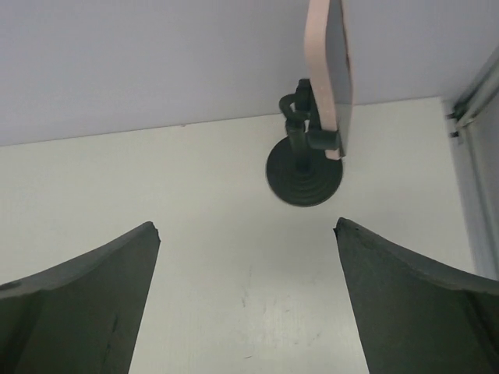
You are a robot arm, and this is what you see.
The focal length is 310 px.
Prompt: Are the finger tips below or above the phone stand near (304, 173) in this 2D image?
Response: below

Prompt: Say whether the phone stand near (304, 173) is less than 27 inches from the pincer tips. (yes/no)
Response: yes

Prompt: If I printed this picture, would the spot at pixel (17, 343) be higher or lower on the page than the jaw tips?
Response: lower

